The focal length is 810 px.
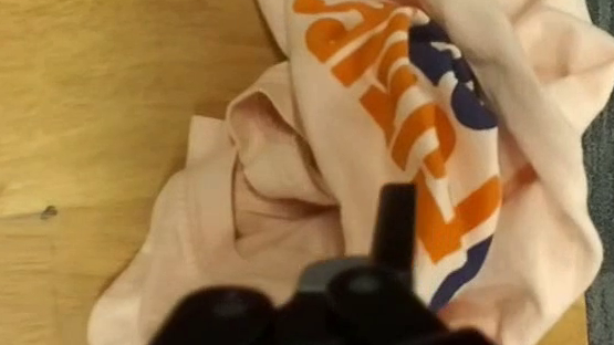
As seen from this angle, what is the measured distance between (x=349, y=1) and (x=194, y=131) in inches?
3.19

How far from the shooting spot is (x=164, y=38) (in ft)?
1.08

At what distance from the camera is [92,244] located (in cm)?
32.7

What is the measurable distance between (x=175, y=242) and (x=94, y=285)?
3.4cm

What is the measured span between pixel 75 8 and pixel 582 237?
205 mm

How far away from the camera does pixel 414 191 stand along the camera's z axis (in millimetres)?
159

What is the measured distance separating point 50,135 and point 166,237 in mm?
57

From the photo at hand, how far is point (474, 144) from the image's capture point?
247 millimetres

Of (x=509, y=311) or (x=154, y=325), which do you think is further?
(x=154, y=325)

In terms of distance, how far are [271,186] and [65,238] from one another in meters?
0.08

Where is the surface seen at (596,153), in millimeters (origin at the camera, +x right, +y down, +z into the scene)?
(492, -31, 1330)

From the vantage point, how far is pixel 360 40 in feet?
0.93

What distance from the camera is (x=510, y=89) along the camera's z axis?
0.893 feet

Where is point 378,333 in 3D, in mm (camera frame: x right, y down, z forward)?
(10, 21, 108)

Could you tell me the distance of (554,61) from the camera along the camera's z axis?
32.3 centimetres

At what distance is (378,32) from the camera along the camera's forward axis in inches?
11.06

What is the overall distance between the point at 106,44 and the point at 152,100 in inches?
1.05

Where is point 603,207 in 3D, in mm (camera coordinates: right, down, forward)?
(507, 62, 1344)

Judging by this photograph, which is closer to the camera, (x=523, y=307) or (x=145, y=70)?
(x=523, y=307)

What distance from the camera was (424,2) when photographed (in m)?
0.30
